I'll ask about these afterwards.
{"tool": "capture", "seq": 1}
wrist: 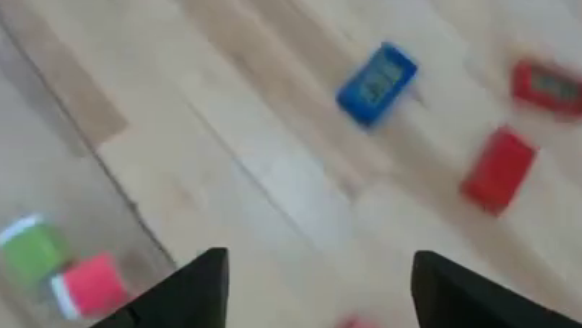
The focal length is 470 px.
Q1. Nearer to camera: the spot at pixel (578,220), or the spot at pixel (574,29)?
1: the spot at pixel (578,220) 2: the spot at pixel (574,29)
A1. 1

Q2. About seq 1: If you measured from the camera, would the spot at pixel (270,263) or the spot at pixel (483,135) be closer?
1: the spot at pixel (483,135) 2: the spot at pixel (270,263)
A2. 2

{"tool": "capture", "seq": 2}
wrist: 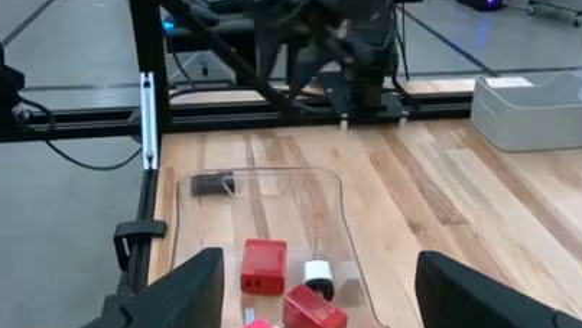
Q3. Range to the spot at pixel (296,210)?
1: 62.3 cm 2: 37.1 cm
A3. 1

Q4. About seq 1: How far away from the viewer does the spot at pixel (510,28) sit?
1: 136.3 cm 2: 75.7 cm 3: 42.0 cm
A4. 3

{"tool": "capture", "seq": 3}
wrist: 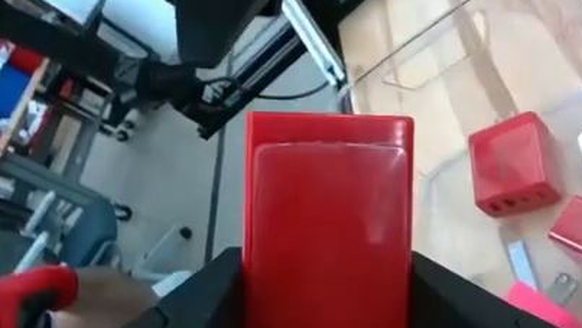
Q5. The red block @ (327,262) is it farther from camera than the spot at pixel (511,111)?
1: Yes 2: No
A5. 2

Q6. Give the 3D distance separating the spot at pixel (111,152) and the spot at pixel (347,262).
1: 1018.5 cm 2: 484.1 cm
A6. 2

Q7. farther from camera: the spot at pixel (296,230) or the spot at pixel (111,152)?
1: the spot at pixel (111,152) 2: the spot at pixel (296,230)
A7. 1

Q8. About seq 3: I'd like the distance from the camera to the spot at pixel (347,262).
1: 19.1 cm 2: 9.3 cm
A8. 2

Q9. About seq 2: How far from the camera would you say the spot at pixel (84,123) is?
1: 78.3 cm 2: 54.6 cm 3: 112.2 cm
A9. 1

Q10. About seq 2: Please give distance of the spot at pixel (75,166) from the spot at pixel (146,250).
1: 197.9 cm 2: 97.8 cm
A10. 1

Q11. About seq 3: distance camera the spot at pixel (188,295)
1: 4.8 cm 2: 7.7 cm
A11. 2

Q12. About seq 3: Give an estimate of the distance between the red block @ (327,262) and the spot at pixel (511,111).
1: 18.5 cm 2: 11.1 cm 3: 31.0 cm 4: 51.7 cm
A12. 3

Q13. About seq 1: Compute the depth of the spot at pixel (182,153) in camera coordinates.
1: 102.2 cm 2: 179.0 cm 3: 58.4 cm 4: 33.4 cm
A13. 4

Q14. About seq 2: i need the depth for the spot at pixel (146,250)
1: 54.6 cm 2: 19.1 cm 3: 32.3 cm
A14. 1

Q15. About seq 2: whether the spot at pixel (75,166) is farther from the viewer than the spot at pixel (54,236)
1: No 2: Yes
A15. 2

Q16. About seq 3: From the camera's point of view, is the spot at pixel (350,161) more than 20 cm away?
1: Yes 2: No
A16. 2

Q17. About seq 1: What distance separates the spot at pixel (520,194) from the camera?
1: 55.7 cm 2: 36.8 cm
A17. 2

